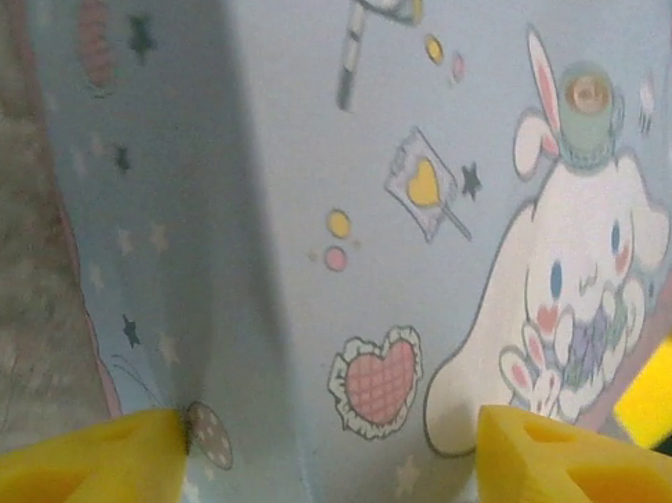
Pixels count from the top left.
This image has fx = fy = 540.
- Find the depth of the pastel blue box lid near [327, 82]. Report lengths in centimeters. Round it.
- I'd say 6 centimeters.
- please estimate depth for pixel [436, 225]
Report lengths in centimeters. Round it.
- About 8 centimeters.
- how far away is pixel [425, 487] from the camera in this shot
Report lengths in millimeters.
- The camera is 83 millimeters from pixel [425, 487].
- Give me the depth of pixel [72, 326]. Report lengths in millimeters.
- Roughly 117 millimeters from the viewpoint.
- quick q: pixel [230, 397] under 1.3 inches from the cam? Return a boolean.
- false
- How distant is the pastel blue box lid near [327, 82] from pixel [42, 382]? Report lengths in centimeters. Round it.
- Roughly 9 centimeters in a straight line.
